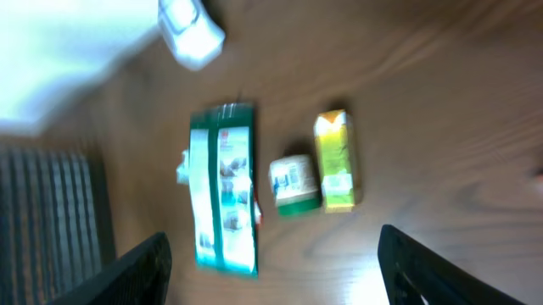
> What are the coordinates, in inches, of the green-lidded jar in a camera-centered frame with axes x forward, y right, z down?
(15.5, 1.4, 2.1)
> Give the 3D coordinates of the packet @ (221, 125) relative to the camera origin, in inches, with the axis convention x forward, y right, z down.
(19.5, -3.3, -1.8)
